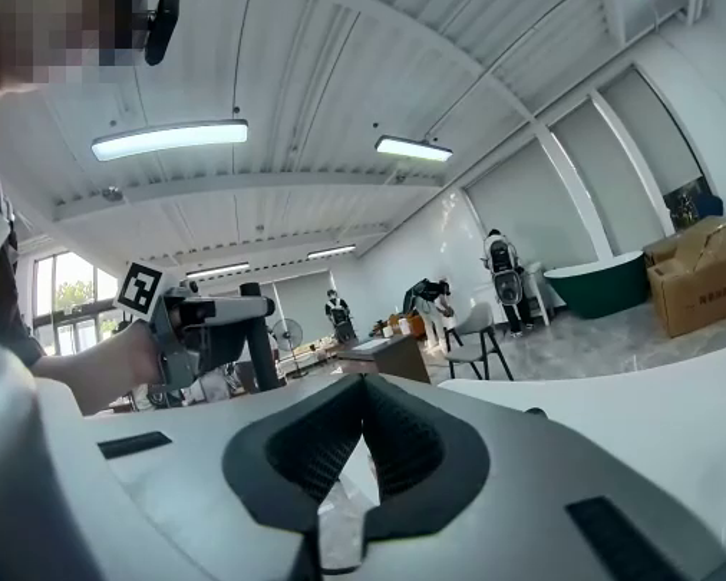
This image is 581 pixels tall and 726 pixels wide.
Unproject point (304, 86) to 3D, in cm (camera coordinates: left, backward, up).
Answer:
(48.2, -130.7, 165.4)

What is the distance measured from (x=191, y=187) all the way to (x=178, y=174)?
0.641 ft

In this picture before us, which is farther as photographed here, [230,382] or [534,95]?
[230,382]

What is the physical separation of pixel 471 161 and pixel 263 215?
3509 mm

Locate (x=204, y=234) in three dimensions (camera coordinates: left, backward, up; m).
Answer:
(2.528, -2.930, 0.846)

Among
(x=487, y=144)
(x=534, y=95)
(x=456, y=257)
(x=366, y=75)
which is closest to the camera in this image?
(x=366, y=75)

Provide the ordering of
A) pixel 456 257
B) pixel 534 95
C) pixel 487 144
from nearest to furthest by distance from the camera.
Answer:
pixel 534 95, pixel 487 144, pixel 456 257

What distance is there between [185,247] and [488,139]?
207.34 inches

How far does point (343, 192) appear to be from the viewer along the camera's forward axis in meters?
3.238

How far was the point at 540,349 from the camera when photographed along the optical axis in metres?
1.969

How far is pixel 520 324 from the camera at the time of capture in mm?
2693

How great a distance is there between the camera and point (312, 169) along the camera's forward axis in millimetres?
2449

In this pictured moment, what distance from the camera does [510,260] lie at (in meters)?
2.428

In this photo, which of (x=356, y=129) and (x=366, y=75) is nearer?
(x=366, y=75)

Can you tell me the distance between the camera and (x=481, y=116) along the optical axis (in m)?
2.158

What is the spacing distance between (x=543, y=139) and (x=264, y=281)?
6158 millimetres

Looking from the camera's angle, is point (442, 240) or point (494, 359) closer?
point (494, 359)

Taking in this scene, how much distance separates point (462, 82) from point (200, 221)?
3740mm

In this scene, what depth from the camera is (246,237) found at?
358.9 centimetres

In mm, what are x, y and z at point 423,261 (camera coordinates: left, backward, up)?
(-1374, -4750, 635)

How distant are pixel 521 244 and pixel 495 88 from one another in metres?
2.342

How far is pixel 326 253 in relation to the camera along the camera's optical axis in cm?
469.7

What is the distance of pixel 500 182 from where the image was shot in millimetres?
2989
